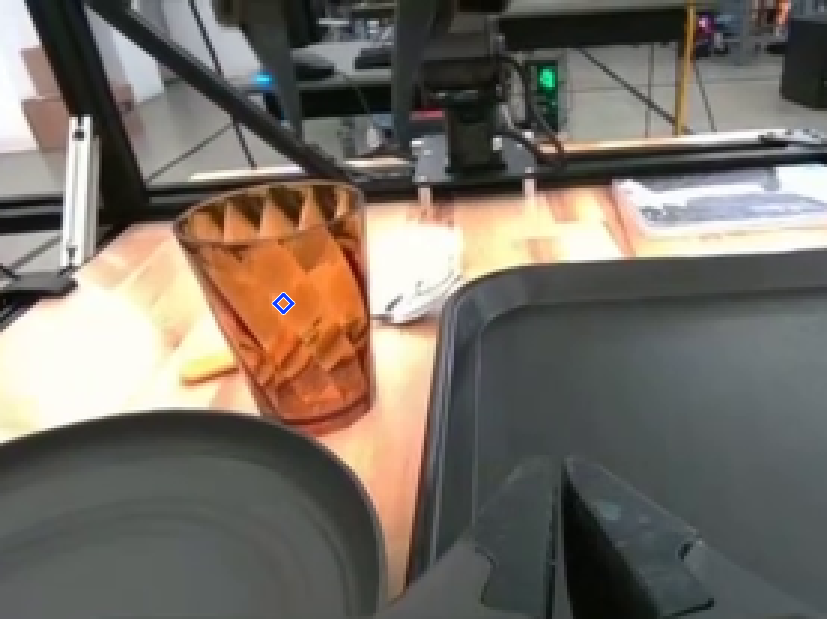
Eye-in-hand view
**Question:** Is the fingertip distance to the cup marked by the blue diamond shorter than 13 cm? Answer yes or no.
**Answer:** No.

